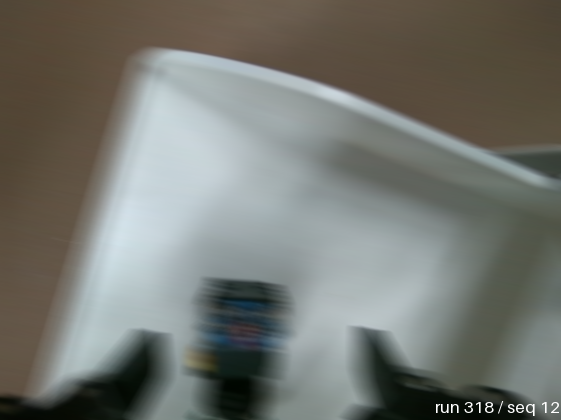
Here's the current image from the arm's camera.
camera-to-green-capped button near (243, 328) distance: 161 mm
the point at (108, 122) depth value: 236 mm
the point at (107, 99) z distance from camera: 233 mm
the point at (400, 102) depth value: 266 mm
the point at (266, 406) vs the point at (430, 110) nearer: the point at (266, 406)
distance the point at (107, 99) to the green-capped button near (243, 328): 184 mm
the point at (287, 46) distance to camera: 247 mm
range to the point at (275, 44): 246 mm
